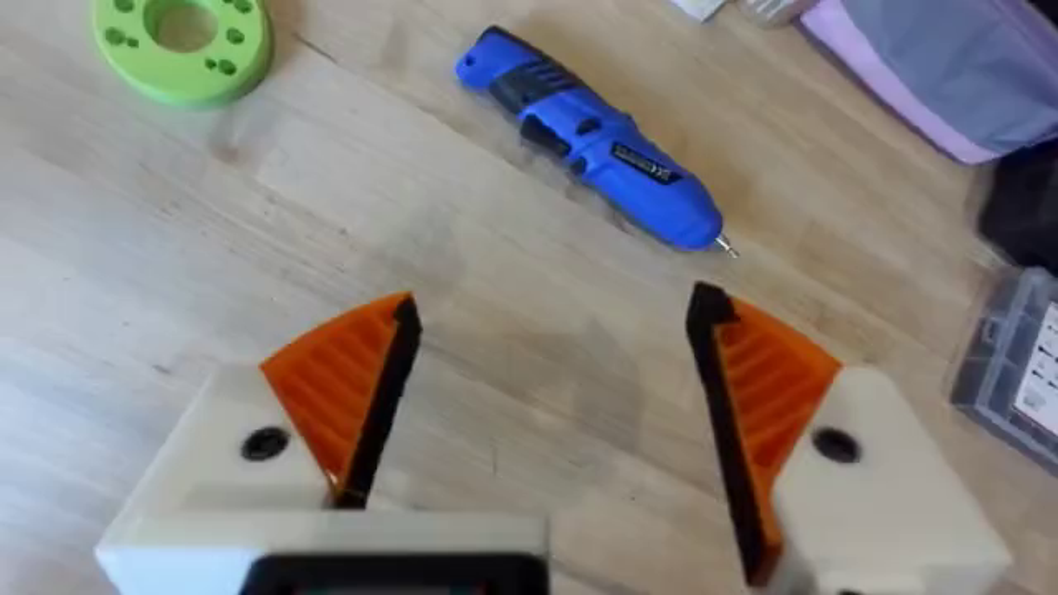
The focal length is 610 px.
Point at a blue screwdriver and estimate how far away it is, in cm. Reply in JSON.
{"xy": [589, 139], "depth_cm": 39.4}
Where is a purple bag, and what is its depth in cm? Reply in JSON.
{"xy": [951, 66], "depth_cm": 46.0}
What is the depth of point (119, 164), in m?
0.35
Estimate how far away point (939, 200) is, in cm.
51.9
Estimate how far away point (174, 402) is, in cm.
35.0
